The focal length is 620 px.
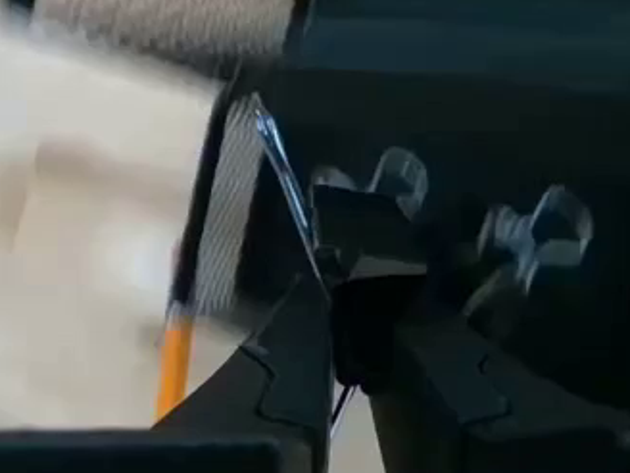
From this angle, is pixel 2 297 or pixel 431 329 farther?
pixel 2 297

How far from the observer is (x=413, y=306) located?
9.0cm

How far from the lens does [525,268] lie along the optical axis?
0.534 ft

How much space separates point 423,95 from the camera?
0.561ft

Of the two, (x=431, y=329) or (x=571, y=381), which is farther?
(x=571, y=381)

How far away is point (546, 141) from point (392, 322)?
3.89 inches

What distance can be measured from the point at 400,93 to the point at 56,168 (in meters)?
0.127

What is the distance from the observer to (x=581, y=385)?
158 millimetres

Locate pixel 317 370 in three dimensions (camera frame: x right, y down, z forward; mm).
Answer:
(0, 15, 70)

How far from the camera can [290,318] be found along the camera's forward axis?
8.5 centimetres

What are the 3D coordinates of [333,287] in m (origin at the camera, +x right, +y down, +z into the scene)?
(0.003, 0.008, 0.097)

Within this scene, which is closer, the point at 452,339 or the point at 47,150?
the point at 452,339

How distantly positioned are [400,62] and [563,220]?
0.201 ft

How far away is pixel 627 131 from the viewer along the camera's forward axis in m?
0.157

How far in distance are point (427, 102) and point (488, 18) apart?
29mm

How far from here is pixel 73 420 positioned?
21.8 cm

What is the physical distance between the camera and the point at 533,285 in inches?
6.40
